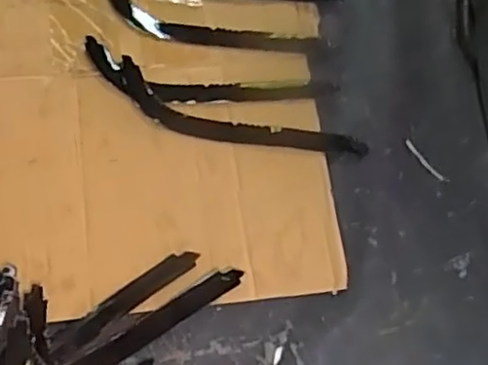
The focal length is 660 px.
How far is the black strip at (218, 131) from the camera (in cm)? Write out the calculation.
Opposite edges: (85, 38), (367, 150)
Real span: about 25.4 cm
Span in pixels = sqrt((367 - 85)^2 + (150 - 38)^2) = 303 px
Distance from the camera = focal length * real span / span in pixels = 660 * 25.4 / 303 = 55.3 cm
